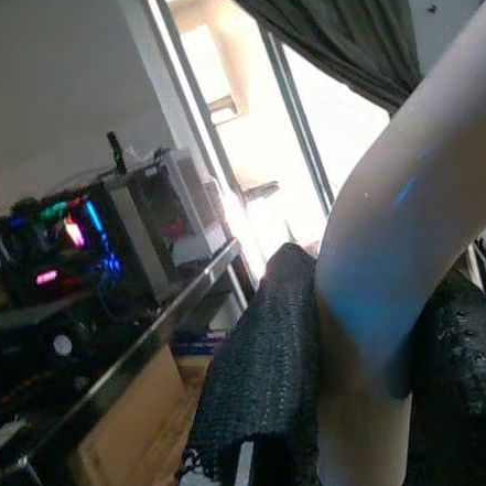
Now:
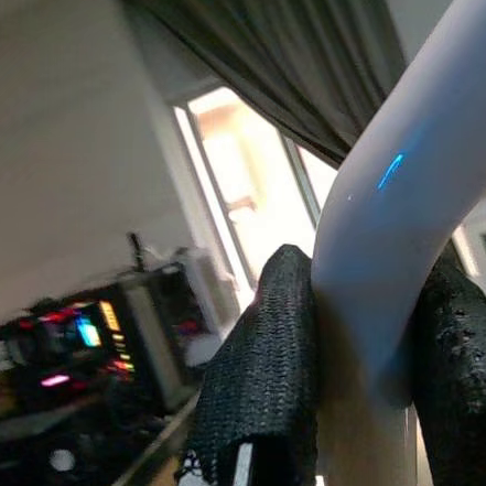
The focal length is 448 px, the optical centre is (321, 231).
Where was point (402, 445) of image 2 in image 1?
on the gripper
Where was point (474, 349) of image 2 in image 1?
on the gripper
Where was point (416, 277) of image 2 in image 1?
on the gripper
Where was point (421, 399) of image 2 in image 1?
on the gripper
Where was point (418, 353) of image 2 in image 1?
on the gripper
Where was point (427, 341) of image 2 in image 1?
on the gripper
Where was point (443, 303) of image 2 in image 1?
on the gripper
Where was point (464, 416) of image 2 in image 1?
on the gripper
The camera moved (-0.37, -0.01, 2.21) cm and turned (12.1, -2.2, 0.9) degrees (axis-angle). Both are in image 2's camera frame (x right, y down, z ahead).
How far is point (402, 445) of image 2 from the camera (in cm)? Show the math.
Same point in image 1: it moves with the camera, so can't triangulate
Depth by eye ≈ 8.6 cm
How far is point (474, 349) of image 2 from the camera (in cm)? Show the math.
Same point in image 1: it moves with the camera, so can't triangulate
Depth by eye ≈ 6.0 cm
